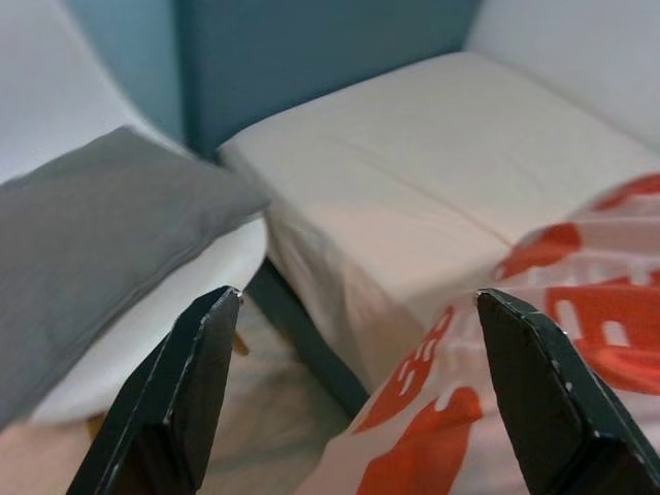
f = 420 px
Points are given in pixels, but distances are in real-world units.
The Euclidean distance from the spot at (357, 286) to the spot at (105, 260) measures 36.1cm.
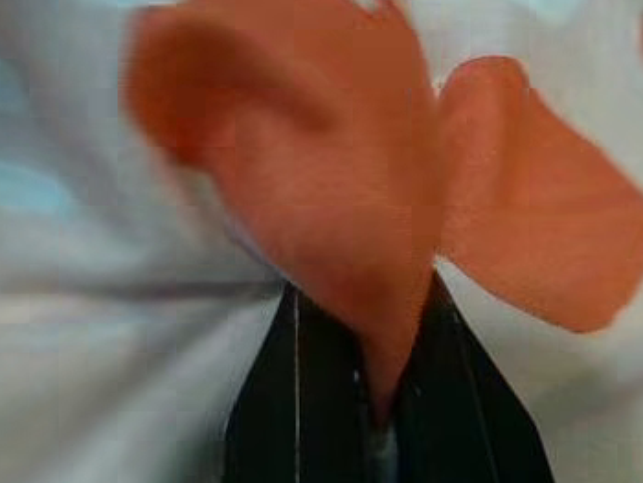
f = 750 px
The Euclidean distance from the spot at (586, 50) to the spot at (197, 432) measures 9.0cm.
